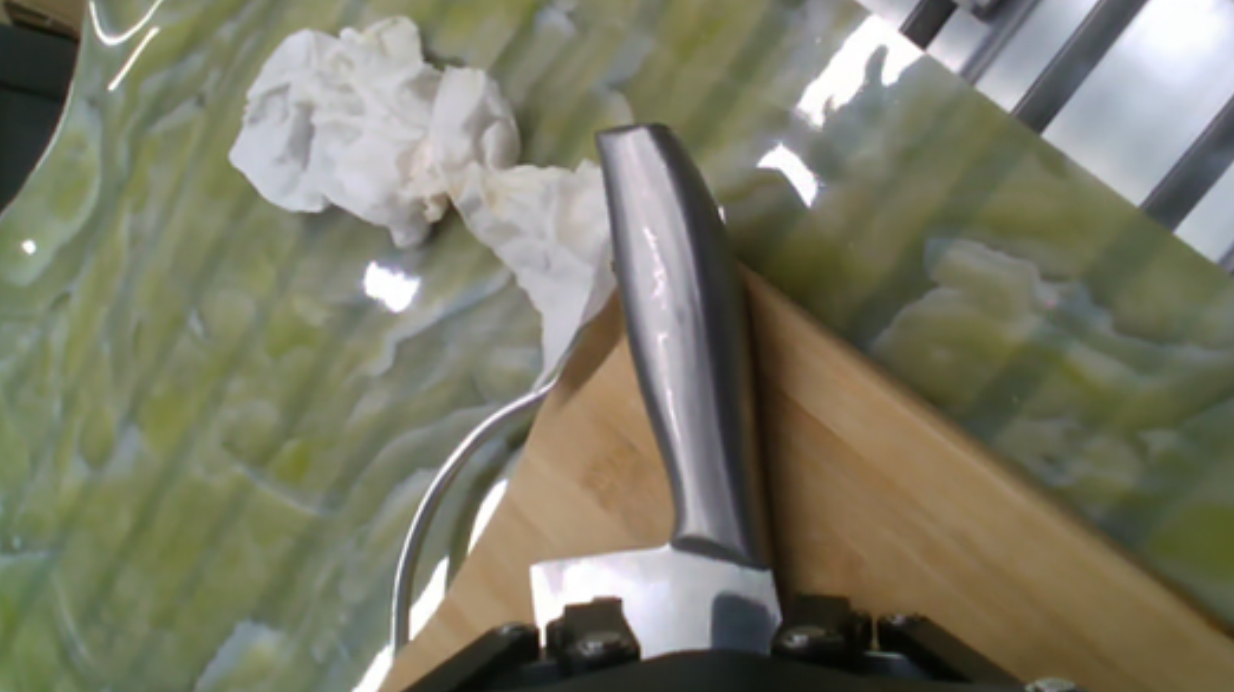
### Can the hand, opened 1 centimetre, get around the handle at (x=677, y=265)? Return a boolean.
false

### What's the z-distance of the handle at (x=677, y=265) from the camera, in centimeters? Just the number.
25.5

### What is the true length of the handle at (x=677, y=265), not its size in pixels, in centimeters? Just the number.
10.0

